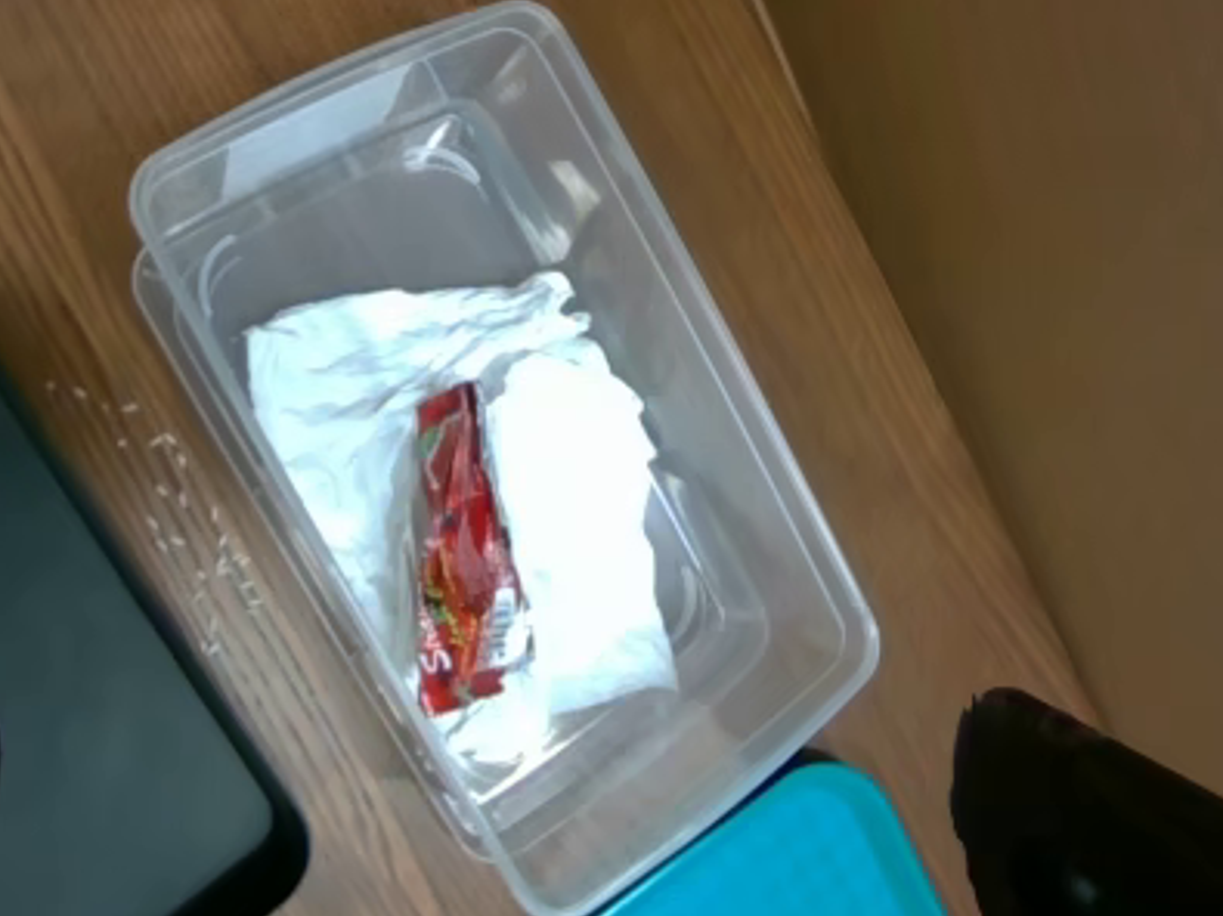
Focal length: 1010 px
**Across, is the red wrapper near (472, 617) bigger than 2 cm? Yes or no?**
yes

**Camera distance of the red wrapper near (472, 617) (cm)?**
41.2 cm

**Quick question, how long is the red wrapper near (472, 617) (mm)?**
131 mm

